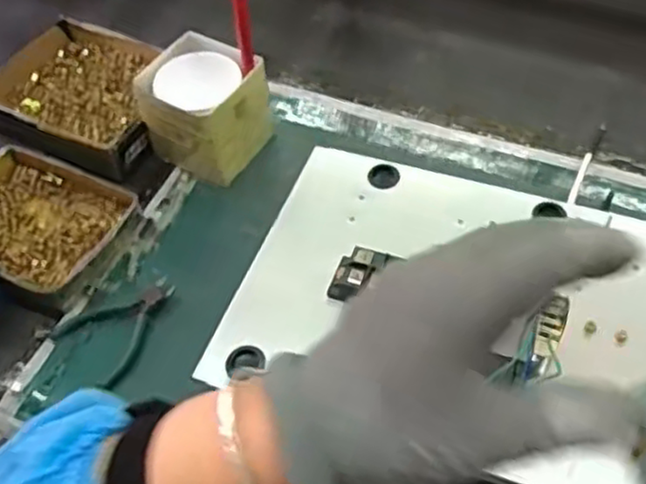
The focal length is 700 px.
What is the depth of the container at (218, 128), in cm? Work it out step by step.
Edge pixels: (203, 35), (204, 183)
Physical size parallel to the image plane ≈ 16.6 cm
Size in the image = √((204 - 203)² + (183 - 35)²) = 148 px
Depth = focal length · physical size / size in the image = 700 · 16.6 / 148 = 78.5 cm
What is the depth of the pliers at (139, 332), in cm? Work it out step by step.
Edge pixels: (51, 337), (172, 288)
Physical size parallel to the image plane ≈ 12.5 cm
Size in the image = √((172 - 51)² + (337 - 288)²) = 131 px
Depth = focal length · physical size / size in the image = 700 · 12.5 / 131 = 66.8 cm
